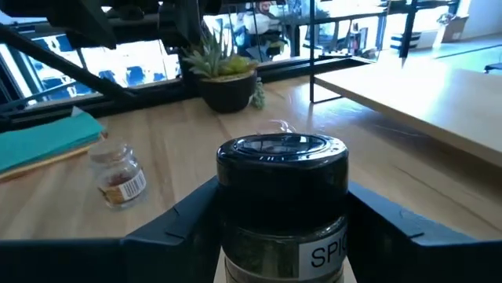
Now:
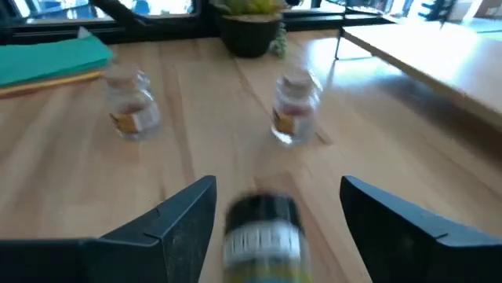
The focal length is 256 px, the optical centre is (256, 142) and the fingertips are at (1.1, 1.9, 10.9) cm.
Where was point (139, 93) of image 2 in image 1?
[124, 164]
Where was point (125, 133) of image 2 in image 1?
[113, 204]
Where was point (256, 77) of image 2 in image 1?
[239, 130]
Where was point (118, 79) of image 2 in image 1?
[103, 155]
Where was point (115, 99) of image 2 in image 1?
[102, 173]
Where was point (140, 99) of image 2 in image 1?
[126, 170]
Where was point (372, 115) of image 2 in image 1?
[352, 153]
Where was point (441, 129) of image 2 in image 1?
[424, 160]
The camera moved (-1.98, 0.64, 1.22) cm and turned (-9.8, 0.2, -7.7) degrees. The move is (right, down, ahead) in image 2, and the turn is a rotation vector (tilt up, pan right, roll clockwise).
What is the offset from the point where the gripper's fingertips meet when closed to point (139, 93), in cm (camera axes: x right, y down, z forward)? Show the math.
Same point in image 1: (124, 164)
Lens distortion: small
With the camera's turn undone = (124, 164) rotated by (9.8, -0.2, 7.7) degrees = (123, 102)
Disparity in x = 123 − 139 = -16 px
Pixels from centre = 123 − 256 = -133 px
Depth = (focal length × move right − pixels from centre × move ahead) ÷ disparity = (256 × (-1.98) − (-133) × 1.22) ÷ (-16) = (-506.88 − (-162.26)) ÷ (-16) = -344.62 ÷ (-16) = 21.5 cm
Right of the camera = (x − centre x) × depth ÷ focal length = (139 − 256) × 21.5 ÷ 256 = -9.8 cm
Down from the camera = (y − centre y) × depth ÷ focal length = (93 − 142) × 21.5 ÷ 256 = -4.1 cm
Offset = (right, down, depth) − fingertips = (-9.8, -4.1, 21.5) − (1.1, 1.9, 10.9) = (-10.9, -6.0, 10.6) cm
Is that point where the fingertips would close? no
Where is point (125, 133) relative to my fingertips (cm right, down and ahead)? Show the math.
Same point in image 1: (113, 204)
Lens distortion: small
With the camera's turn undone = (113, 204) rotated by (9.8, -0.2, 7.7) degrees = (111, 140)
Disparity in x = 111 − 125 = -14 px
Pixels from centre = 111 − 256 = -145 px
Depth = (focal length × move right − pixels from centre × move ahead) ÷ disparity = (256 × (-1.98) − (-145) × 1.22) ÷ (-14) = (-506.88 − (-176.9)) ÷ (-14) = -329.98 ÷ (-14) = 23.6 cm
Right of the camera ≈ -12.3 cm
Down from the camera ≈ -0.9 cm
Offset = (right, down, depth) − fingertips = (-12.3, -0.9, 23.6) − (1.1, 1.9, 10.9) = (-13.4, -2.8, 12.7) cm
Is that point where the fingertips would close? no
